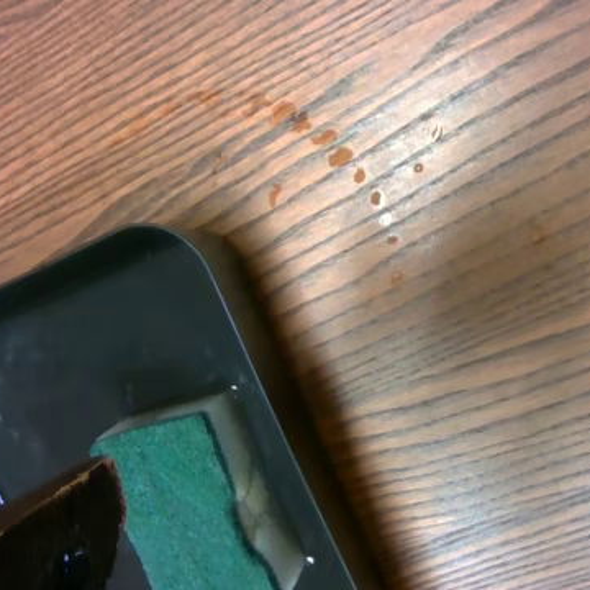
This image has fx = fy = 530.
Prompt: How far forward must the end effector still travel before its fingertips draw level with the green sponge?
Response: Roughly 8.6 centimetres

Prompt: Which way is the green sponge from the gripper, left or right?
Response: Left

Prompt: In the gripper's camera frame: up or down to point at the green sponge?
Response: Down

